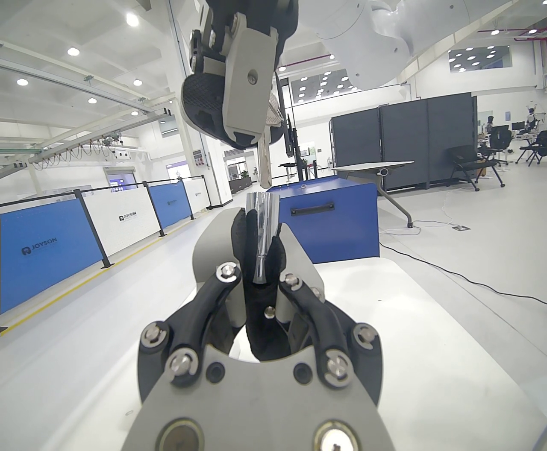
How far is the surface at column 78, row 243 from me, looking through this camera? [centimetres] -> About 281.8 cm from the camera.
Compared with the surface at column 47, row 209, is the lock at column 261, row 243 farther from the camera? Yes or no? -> no
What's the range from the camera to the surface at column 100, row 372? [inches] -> Close to 44.3 in.
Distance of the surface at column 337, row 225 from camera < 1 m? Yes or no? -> yes
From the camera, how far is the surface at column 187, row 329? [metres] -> Its depth is about 0.068 m.
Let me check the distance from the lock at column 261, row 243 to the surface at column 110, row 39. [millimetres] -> I get 5403 mm.
